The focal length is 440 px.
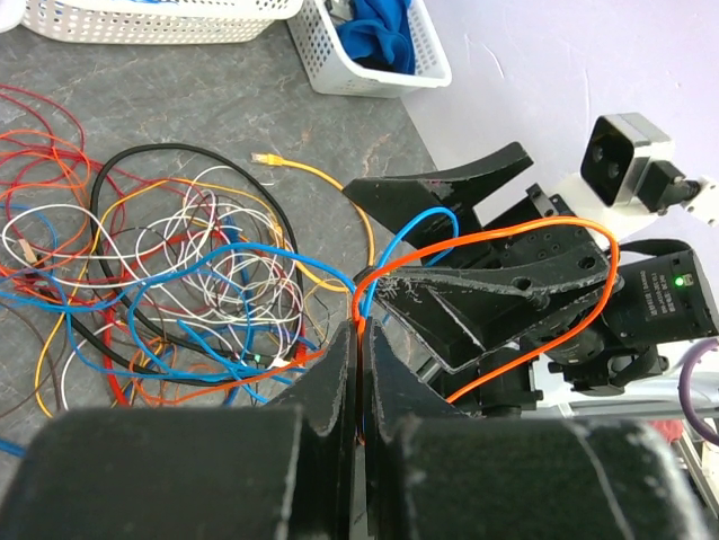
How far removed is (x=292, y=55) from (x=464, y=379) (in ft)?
1.727

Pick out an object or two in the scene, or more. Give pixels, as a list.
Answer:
- orange wire (517,231)

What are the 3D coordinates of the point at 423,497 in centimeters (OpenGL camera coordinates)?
(0.4, -1.5, -2.9)

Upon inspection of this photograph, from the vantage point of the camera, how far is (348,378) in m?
0.094

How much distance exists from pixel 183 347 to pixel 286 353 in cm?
11.2

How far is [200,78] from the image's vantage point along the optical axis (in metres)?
0.537

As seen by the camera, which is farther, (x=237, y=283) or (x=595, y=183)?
(x=237, y=283)

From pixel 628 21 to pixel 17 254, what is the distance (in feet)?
2.533

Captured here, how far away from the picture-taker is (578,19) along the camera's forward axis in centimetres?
63.5

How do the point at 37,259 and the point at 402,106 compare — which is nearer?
the point at 37,259

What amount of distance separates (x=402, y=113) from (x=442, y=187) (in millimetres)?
577

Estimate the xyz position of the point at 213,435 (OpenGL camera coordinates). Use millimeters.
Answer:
(-10, -12, -32)

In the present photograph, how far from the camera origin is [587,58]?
0.645 m

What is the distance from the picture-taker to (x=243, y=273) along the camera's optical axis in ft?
1.618

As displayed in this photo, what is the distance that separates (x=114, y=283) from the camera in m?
0.403

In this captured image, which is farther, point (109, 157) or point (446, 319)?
point (109, 157)

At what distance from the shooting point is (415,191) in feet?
0.888

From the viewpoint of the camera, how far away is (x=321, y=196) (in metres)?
0.610
